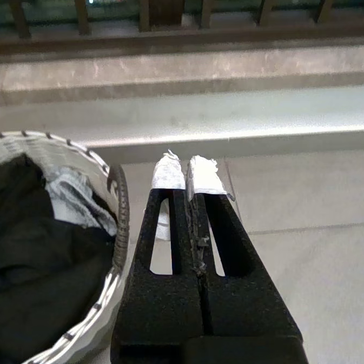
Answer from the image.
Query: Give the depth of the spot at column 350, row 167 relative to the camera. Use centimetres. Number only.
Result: 102.4
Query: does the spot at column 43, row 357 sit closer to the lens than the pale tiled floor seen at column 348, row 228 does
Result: yes
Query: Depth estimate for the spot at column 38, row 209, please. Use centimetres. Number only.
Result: 56.1
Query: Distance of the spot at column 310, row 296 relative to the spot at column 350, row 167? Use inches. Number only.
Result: 16.3
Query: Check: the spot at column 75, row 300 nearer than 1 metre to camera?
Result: yes
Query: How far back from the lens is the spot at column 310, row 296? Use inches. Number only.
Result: 31.6
